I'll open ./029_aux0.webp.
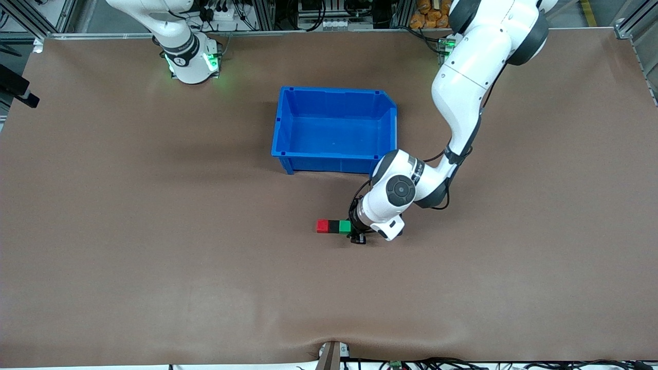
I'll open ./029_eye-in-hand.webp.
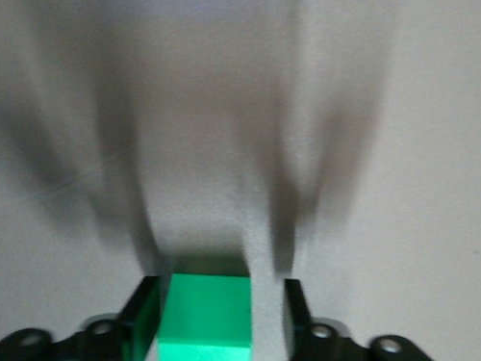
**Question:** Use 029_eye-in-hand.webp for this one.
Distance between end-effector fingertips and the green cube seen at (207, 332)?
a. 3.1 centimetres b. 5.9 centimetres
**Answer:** a. 3.1 centimetres

